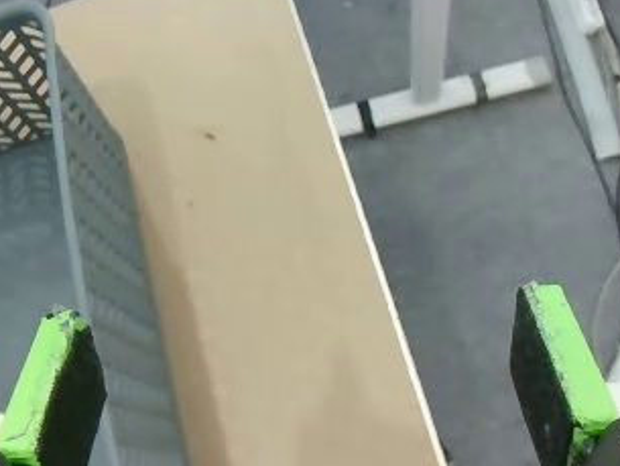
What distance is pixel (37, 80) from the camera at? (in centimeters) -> 40.2 cm or so.
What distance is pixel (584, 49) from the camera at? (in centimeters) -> 139.8 cm or so.
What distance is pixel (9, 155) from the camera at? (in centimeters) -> 46.2 cm or so.
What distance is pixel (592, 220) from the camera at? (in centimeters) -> 131.7 cm or so.
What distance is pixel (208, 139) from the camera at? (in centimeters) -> 45.0 cm or so.
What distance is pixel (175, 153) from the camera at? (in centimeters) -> 45.0 cm or so.
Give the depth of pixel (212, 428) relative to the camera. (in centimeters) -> It's 39.9 cm away.
